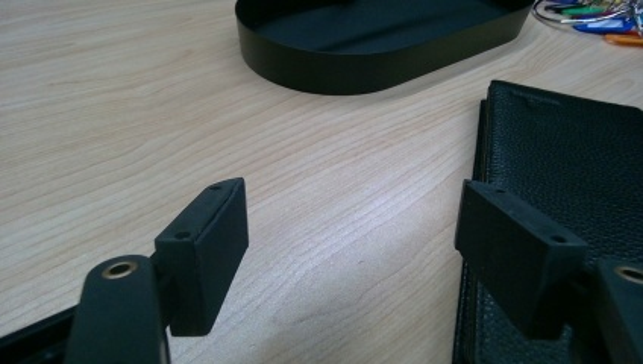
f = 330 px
measured distance the spot at (287, 47) to the spot at (252, 200) (cm) = 10.7
true distance the spot at (88, 49) to the spot at (378, 323) (cm) = 29.1
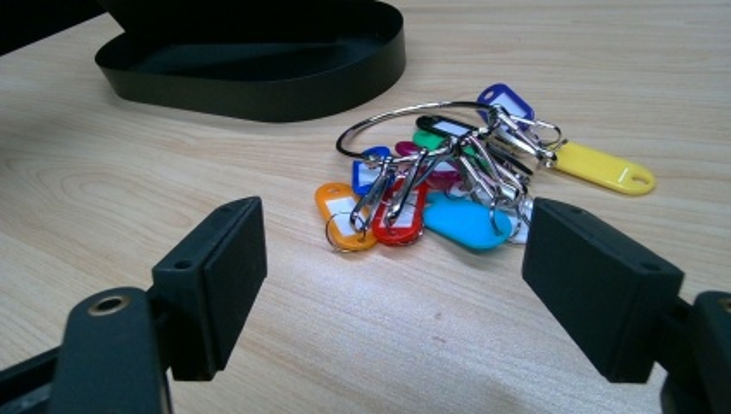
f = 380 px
measured distance the spot at (550, 250) to the spot at (504, 192) (cm) = 7.4
true distance the spot at (100, 80) to the spot at (342, 31) (cm) = 24.5
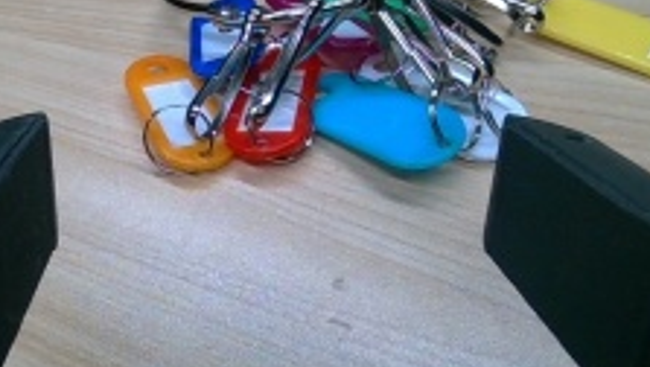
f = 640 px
measured distance the spot at (450, 42) to the spot at (290, 356) (cm) = 8.6
true distance the spot at (587, 249) to the spot at (231, 141) (cm) = 9.3
